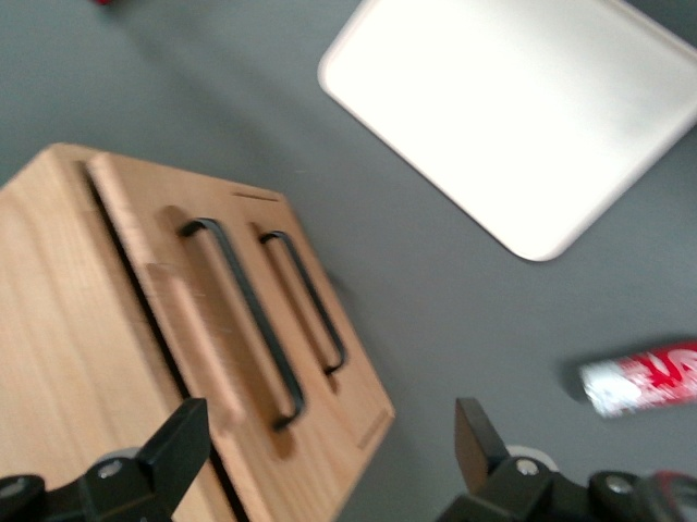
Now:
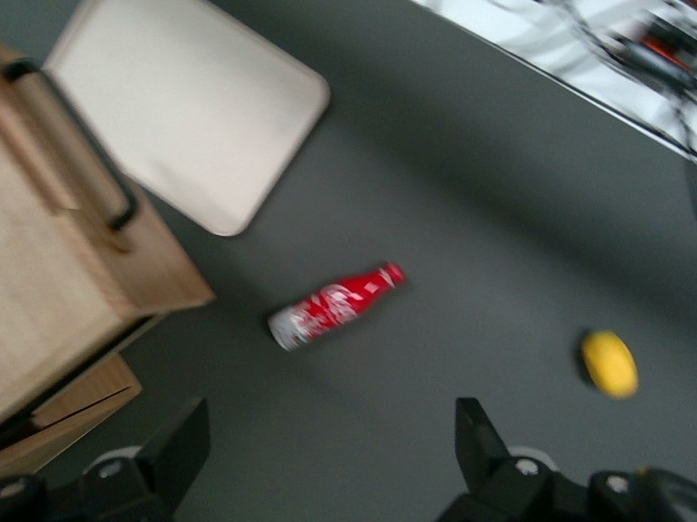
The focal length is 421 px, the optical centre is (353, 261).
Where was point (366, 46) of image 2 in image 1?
out of view
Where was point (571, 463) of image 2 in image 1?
out of view
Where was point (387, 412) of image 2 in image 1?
out of view
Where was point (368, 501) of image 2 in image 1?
out of view
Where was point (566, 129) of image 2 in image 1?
out of view
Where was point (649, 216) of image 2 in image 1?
out of view
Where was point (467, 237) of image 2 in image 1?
out of view
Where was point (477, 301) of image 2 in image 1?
out of view
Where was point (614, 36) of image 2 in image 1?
out of view
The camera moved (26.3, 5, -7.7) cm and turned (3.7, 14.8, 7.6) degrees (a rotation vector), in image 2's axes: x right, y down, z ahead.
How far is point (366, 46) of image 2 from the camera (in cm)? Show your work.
Same point in image 1: out of view, so can't triangulate
Depth ≈ 59.0 cm
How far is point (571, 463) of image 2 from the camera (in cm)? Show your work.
Same point in image 1: out of view, so can't triangulate
Depth ≈ 58.7 cm
